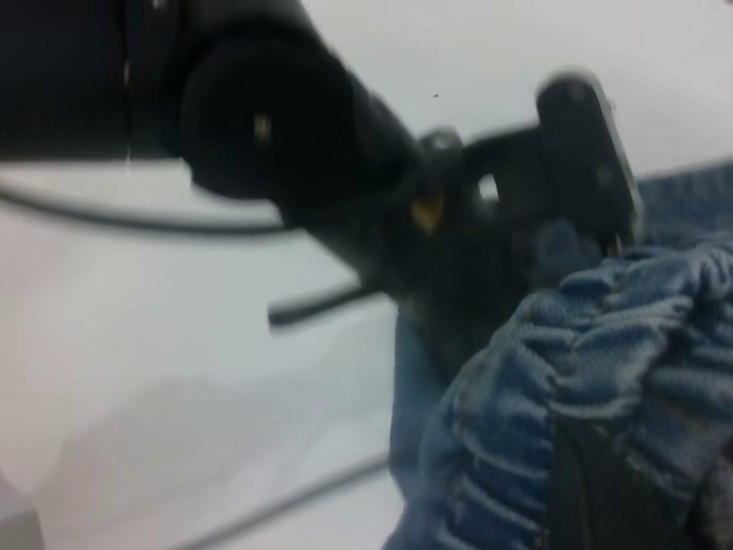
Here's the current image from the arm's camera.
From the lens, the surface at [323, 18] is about 605 mm away.
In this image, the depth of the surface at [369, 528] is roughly 378 mm.
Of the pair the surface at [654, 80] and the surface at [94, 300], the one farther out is the surface at [94, 300].
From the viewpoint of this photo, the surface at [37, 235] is 635 mm away.
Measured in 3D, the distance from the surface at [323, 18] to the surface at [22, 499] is 445 mm.
